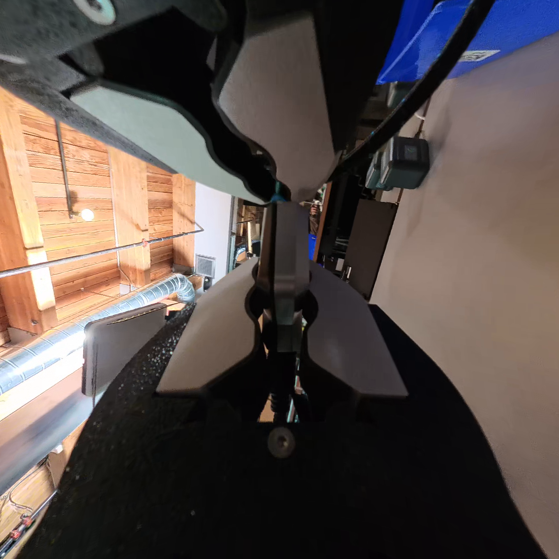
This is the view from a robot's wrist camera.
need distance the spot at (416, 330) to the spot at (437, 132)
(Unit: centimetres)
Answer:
29.9
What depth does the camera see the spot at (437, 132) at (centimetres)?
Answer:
35.3
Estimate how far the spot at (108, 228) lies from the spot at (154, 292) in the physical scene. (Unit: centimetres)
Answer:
101.8
